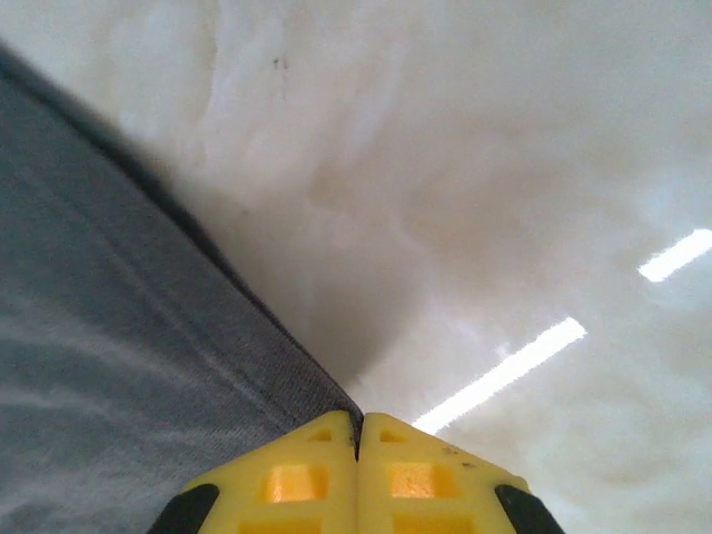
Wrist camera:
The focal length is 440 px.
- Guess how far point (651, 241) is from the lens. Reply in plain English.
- Around 0.100 metres.
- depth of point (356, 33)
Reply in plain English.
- That's 0.100 metres.
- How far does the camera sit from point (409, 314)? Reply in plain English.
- 0.120 metres or so.
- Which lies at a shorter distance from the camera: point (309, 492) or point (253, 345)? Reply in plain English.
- Point (309, 492) is closer.
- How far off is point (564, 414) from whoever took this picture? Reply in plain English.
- Close to 0.119 metres.
